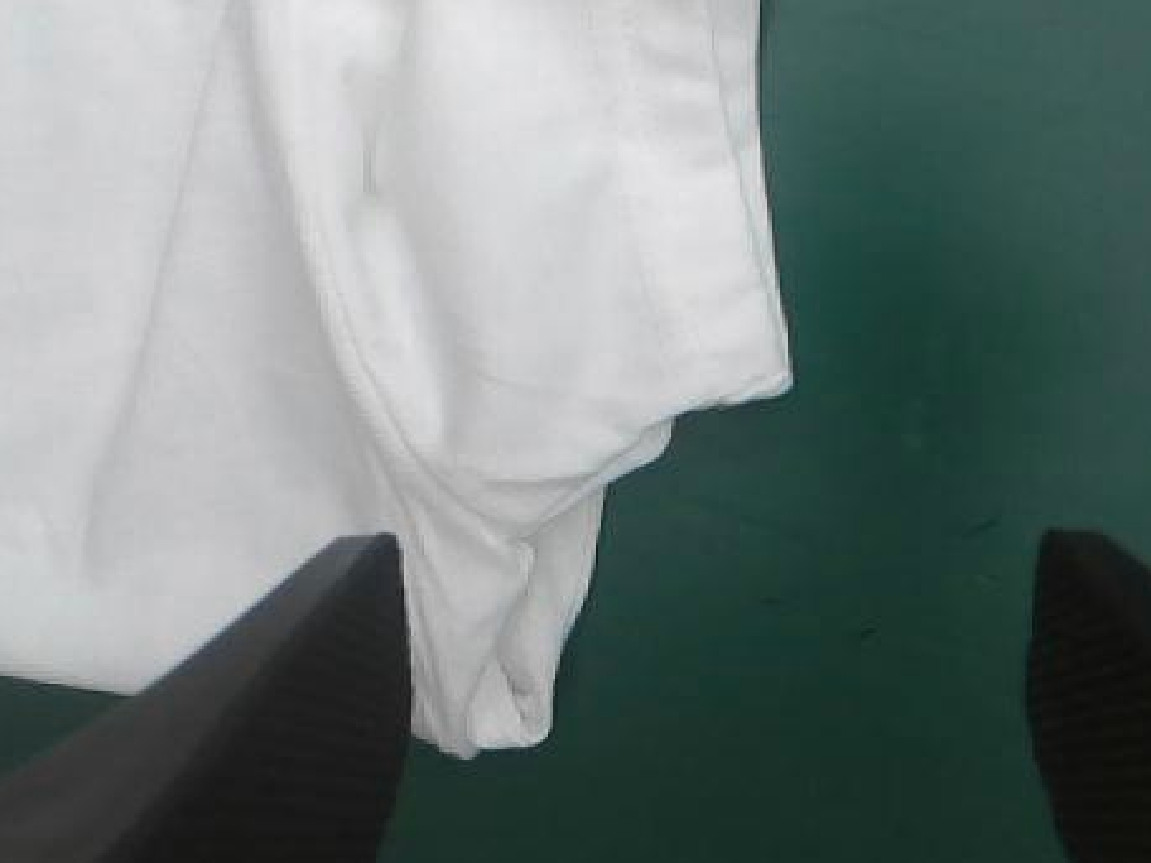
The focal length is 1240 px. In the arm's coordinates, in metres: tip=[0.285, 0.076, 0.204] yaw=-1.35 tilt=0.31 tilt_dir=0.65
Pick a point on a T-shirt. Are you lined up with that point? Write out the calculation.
T-shirt: at (331, 200)
Going straight down, the gripper lands at: (784, 407)
Error right in the picture ≈ -0.090 m
Error up in the picture ≈ 0.040 m
Picture right, in the arm's axes = (cos(yaw), sin(yaw)) = (cos(-1.35), sin(-1.35)) = (0.219, -0.976)
Picture up, in the arm's axes = (-sin(yaw), cos(yaw)) = (0.976, 0.219)
Move = error right · picture right + error up · picture up = -0.090 · (0.219, -0.976) + 0.040 · (0.976, 0.219) = (0.019, 0.097) m
Target = tip + move = (0.285, 0.076) + (0.019, 0.097) = (0.304, 0.173) m
Length of the move = √(0.019² + 0.097²) = 0.099 m
Lined up (within 0.02 m)? 0.099 ≥ 0.02, so no
